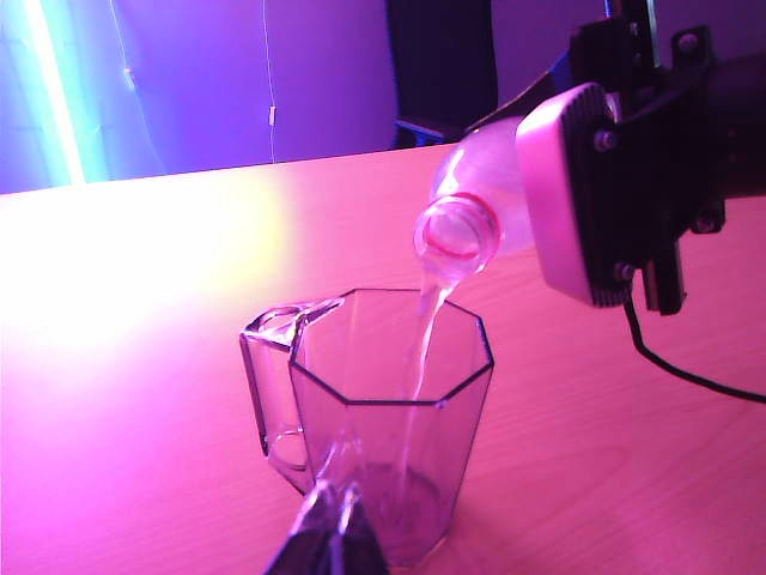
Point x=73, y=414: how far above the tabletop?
around 0 millimeters
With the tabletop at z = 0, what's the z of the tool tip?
around 151 millimeters
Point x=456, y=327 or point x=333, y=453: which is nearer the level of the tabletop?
point x=333, y=453
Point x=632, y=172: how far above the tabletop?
around 170 millimeters
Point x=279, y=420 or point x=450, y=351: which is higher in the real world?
point x=450, y=351
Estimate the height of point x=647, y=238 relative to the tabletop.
around 145 millimeters
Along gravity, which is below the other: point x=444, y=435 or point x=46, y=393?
point x=46, y=393
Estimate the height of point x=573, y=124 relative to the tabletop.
around 186 millimeters
